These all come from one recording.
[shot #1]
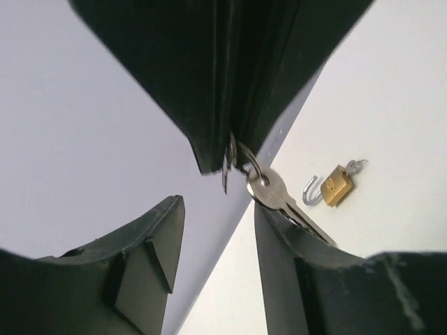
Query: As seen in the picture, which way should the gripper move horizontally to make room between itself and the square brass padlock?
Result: Left.
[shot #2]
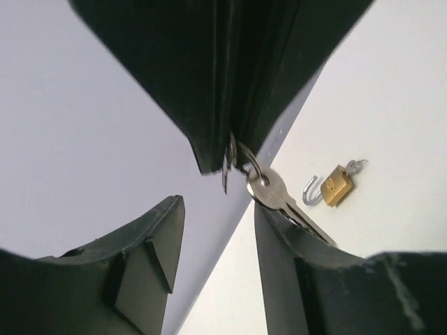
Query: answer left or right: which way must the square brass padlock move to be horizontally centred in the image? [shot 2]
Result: Left.
